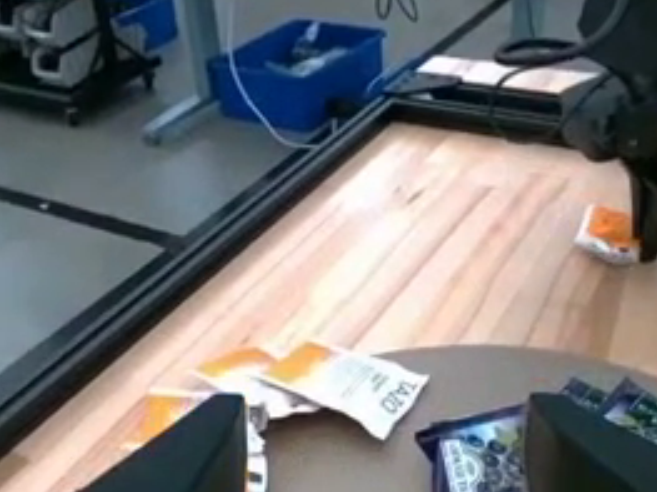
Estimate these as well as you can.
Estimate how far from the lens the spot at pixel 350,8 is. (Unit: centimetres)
Close to 363.2 centimetres.

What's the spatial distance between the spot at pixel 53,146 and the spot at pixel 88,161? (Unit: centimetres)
That's roughly 22.5 centimetres.

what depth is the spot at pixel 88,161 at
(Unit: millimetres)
Estimated at 2752 millimetres.

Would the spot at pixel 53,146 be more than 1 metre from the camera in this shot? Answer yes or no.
yes

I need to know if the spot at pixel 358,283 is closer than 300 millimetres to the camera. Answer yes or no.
no

